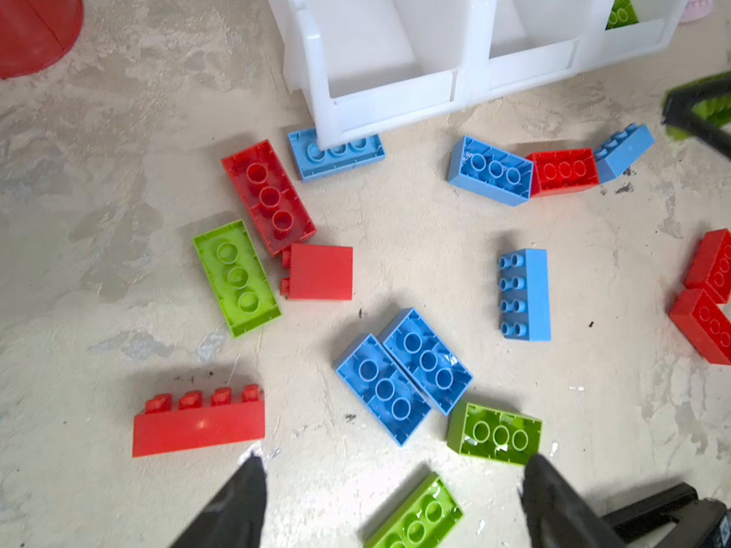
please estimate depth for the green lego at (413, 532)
around 26.3 cm
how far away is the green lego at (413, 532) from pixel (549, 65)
around 34.2 cm
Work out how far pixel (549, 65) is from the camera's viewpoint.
around 29.0 cm
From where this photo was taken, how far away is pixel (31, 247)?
around 23.2 cm
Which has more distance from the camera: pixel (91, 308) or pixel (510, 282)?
pixel (510, 282)
